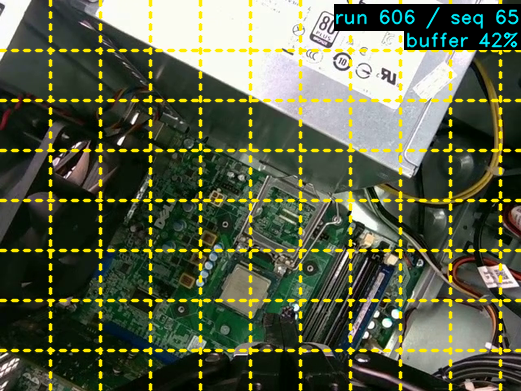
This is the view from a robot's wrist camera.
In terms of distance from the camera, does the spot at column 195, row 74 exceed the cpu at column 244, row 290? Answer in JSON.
{"estimate": false}

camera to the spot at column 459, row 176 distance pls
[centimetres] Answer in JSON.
{"estimate_cm": 26.5}

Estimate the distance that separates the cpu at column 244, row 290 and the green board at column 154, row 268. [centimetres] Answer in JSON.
{"estimate_cm": 7.3}

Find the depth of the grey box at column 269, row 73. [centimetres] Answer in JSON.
{"estimate_cm": 11.5}

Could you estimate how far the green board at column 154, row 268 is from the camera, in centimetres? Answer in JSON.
{"estimate_cm": 25.4}

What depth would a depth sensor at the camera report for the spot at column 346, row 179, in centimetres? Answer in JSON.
{"estimate_cm": 17.2}

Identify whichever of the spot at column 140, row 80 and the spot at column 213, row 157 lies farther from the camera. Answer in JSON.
{"estimate": "spot at column 213, row 157"}

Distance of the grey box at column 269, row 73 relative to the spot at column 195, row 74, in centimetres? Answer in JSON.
{"estimate_cm": 2.9}

